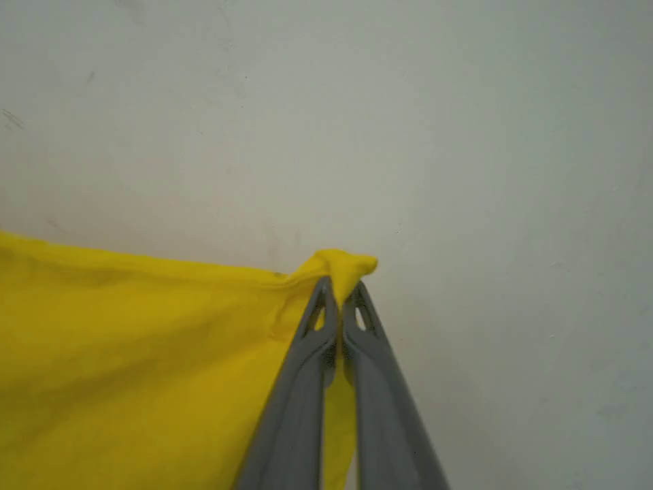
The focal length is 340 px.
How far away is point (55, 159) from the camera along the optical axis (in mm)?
212

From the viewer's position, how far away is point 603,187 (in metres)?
0.200

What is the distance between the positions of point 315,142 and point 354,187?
36 mm

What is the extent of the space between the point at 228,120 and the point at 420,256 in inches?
5.79

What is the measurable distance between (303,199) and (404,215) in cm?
6.5

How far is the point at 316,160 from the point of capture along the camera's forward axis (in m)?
0.206

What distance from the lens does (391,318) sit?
9.11 inches

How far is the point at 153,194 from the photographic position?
215mm

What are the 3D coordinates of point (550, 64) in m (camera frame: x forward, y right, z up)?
(0.187, 0.132, 0.106)

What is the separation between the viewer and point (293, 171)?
208mm

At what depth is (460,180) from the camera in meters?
0.205

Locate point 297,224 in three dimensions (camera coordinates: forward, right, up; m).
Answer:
(0.215, -0.018, 0.013)

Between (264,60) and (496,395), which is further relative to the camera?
(496,395)

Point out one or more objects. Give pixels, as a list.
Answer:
- garment (78,354)

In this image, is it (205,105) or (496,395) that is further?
(496,395)

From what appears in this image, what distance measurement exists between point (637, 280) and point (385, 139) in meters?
0.198

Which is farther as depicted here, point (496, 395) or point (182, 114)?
point (496, 395)

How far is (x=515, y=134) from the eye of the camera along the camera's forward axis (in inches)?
7.76
